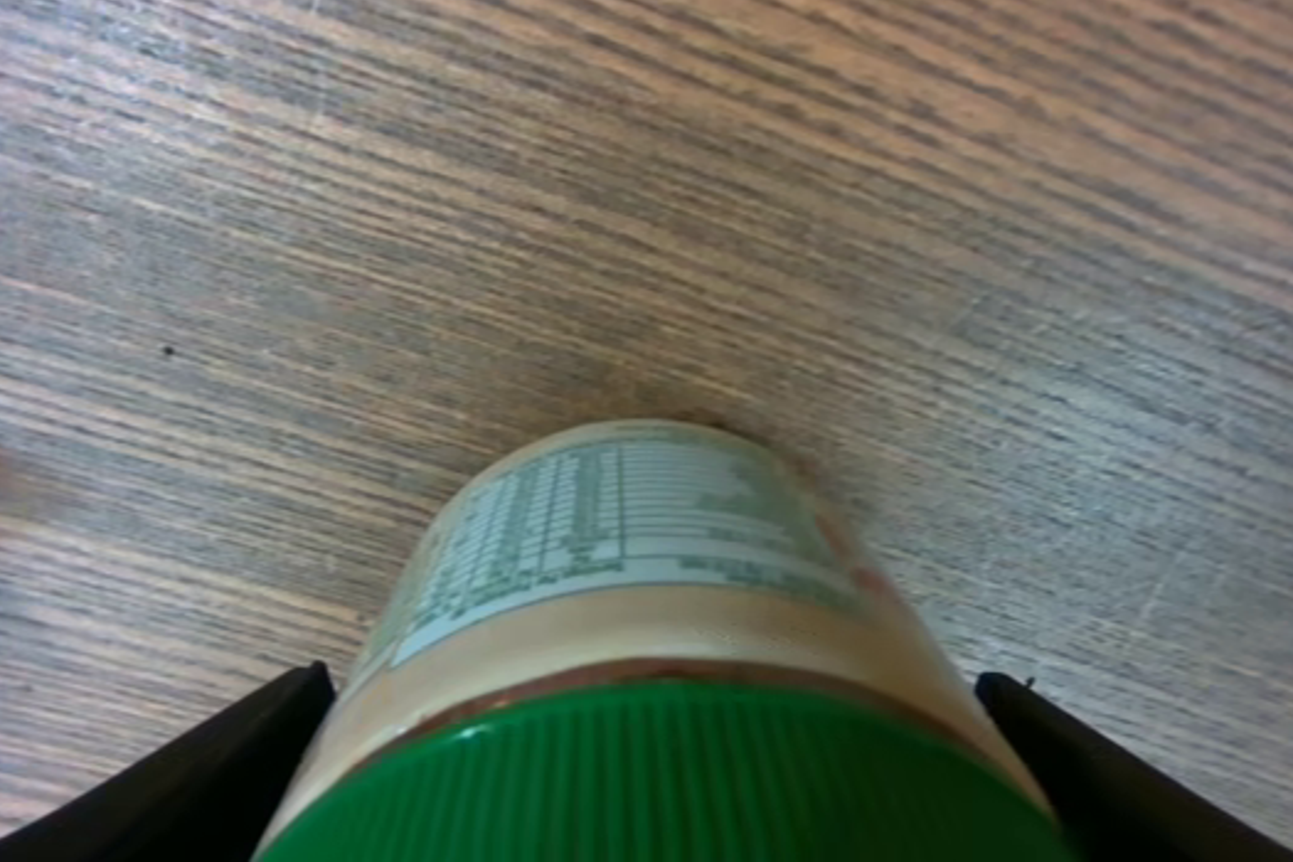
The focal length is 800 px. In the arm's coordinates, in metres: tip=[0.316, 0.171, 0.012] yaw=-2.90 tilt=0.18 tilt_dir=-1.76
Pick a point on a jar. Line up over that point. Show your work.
Jar: pixel (636, 543)
Spot straight below the gripper: (637, 611)
Gap right in the picture ~ -0.002 m
Gap up in the picture ~ 0.027 m
Picture right, in the arm's axes = (cos(yaw), sin(yaw)) = (cos(-2.90), sin(-2.90)) = (-0.971, -0.239)
Picture up, in the arm's axes = (-sin(yaw), cos(yaw)) = (0.239, -0.971)
Move = gap right * picture right + gap up * picture up = -0.002 * (-0.971, -0.239) + 0.027 * (0.239, -0.971) = (0.008, -0.026) m
Target = tip + move = (0.316, 0.171) + (0.008, -0.026) = (0.324, 0.145) m
Distance to move = sqrt(0.008**2 + (-0.026)**2) = 0.027 m
Lined up to begin with (within 0.02 m)? 0.027 >= 0.02, so no
